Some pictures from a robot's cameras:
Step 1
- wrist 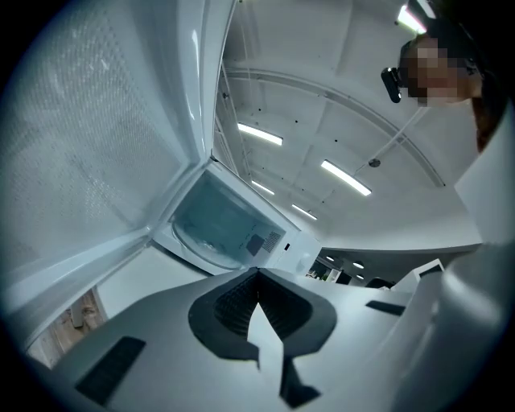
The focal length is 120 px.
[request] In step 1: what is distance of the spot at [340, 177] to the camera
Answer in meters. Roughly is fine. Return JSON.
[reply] {"estimate_m": 2.12}
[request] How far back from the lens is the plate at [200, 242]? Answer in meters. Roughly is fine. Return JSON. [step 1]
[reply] {"estimate_m": 0.36}
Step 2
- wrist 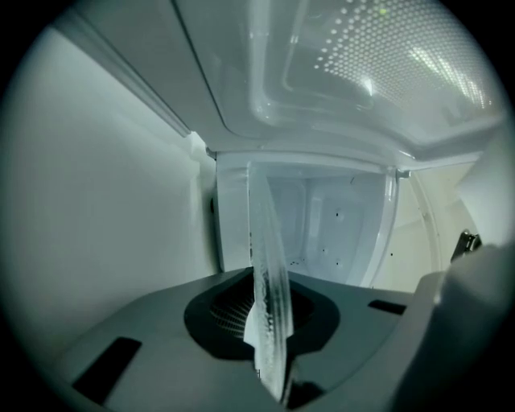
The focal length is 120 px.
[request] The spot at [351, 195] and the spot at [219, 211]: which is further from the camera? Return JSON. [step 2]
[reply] {"estimate": "spot at [351, 195]"}
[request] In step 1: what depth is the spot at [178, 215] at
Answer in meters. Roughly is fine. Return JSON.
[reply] {"estimate_m": 0.37}
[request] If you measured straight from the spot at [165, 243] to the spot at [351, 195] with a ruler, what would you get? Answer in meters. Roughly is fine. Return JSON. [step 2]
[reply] {"estimate_m": 0.25}
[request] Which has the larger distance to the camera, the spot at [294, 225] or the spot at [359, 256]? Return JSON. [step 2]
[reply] {"estimate": "spot at [294, 225]"}
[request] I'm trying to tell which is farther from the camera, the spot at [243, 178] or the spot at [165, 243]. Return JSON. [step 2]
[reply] {"estimate": "spot at [243, 178]"}
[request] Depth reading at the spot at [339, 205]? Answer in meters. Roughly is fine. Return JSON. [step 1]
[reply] {"estimate_m": 3.89}
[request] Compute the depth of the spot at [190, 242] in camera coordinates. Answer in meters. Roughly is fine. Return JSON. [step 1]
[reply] {"estimate_m": 0.30}
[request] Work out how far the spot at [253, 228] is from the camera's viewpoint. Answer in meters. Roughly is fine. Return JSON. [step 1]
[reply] {"estimate_m": 0.55}
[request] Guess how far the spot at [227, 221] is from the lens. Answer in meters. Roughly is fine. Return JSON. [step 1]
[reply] {"estimate_m": 0.52}
